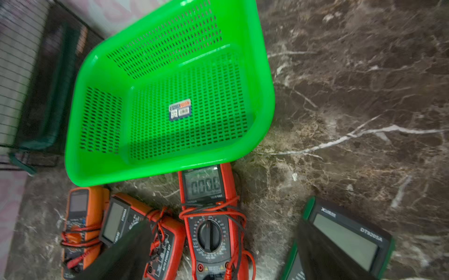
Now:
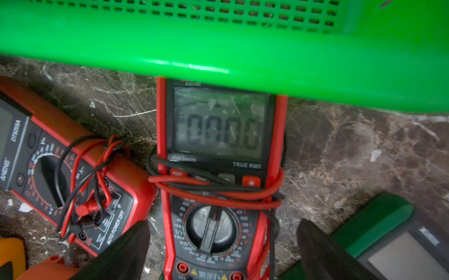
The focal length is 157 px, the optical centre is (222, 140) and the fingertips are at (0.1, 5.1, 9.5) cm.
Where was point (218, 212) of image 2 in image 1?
[209, 223]
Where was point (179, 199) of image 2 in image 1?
[192, 222]
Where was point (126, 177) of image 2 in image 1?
[170, 224]
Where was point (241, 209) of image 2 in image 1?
[219, 219]
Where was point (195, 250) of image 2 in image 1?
[204, 251]
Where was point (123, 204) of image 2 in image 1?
[170, 240]
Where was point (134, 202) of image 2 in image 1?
[175, 237]
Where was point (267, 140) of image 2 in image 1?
[221, 182]
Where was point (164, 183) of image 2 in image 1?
[184, 213]
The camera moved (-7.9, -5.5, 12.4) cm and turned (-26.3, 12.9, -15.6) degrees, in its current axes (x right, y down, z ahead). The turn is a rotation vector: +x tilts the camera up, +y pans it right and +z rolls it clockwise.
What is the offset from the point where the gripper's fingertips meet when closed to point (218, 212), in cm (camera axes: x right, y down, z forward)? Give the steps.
Same point in image 1: (209, 223)
Lens distortion: small
Without the rotation = (209, 223) rotated by (26.3, -12.9, 15.6) degrees = (164, 136)
Disparity in y = 136 - 212 = -76 px
Pixels from centre = 136 - 140 = -4 px
Depth = (focal length × move down - pixels from centre × move ahead) / disparity = (157 × (-5.5) - (-4) × 12.4) / (-76) = (-863.5 - (-49.6)) / (-76) = -813.9 / (-76) = 10.7 cm
Right of the camera ≈ -0.3 cm
Down from the camera ≈ 4.6 cm
Offset = (right, down, depth) - fingertips = (-0.3, 4.6, 10.7) - (0.1, 5.1, 9.5) = (-0.4, -0.5, 1.2) cm
Between the fingers? maybe
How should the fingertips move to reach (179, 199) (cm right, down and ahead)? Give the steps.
Same point in image 1: (192, 222)
Lens distortion: small, but non-square pixels can throw off triangulation
Estimated depth ≈ 10.2 cm
Right of the camera ≈ -2.8 cm
Down from the camera ≈ 3.6 cm
Offset = (right, down, depth) - fingertips = (-2.8, 3.6, 10.2) - (0.1, 5.1, 9.5) = (-2.9, -1.5, 0.7) cm
Between the fingers? maybe
